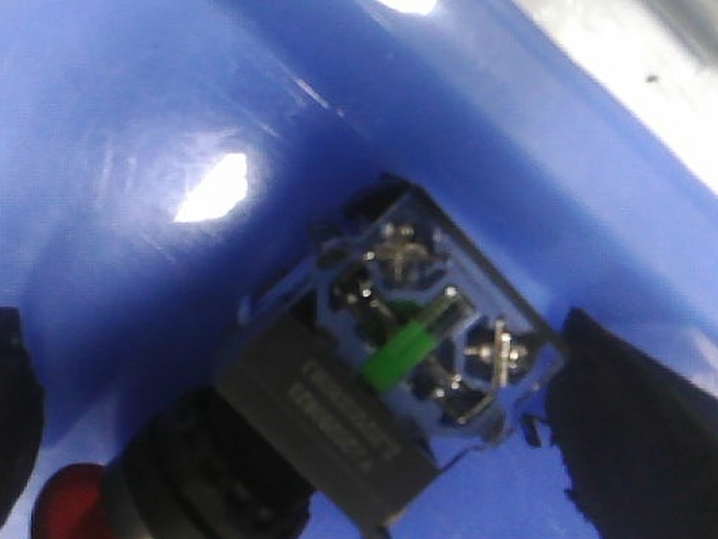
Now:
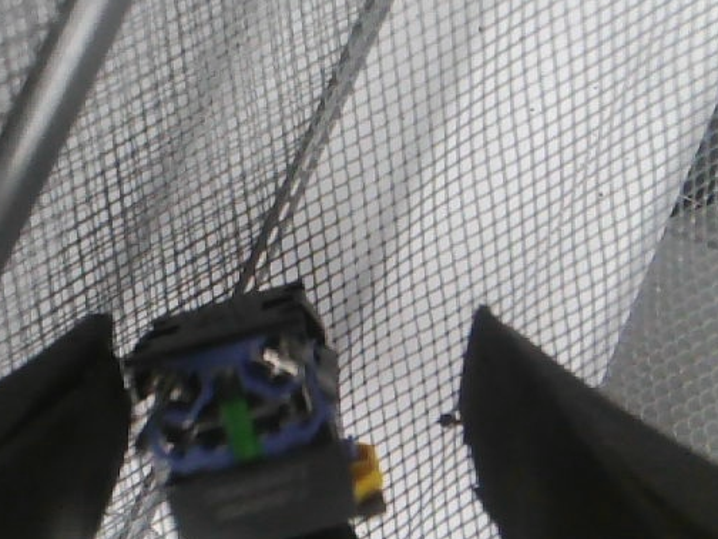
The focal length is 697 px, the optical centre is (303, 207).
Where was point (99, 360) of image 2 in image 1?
on the gripper
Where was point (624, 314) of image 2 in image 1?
out of view
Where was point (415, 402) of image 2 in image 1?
out of view
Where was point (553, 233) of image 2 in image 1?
out of view
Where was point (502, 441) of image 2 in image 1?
on the gripper
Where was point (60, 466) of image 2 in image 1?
on the gripper
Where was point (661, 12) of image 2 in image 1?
out of view
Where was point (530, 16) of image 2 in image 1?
out of view
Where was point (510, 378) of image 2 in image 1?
on the gripper
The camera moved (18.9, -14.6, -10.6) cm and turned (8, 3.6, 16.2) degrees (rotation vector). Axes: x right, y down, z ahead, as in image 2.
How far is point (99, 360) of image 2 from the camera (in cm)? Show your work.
In image 1: it moves with the camera, so can't triangulate
Estimated depth ≈ 10.3 cm
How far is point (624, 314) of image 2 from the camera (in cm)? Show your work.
In image 1: out of view, so can't triangulate
Estimated depth ≈ 25.0 cm
